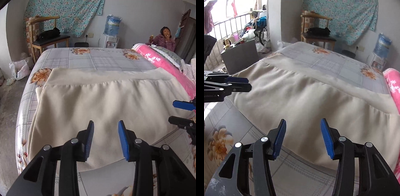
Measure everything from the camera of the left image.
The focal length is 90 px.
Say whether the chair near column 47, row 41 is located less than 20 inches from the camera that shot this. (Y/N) N
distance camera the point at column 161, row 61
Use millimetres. I'd estimate 438 millimetres.
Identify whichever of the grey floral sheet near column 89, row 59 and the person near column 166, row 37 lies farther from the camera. Looks like the person.
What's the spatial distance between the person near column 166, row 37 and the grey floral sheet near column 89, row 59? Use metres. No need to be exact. Looks like 1.69 metres.
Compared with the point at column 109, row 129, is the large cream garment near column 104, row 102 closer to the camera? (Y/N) N
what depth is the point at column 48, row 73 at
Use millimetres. Looks like 265 millimetres.
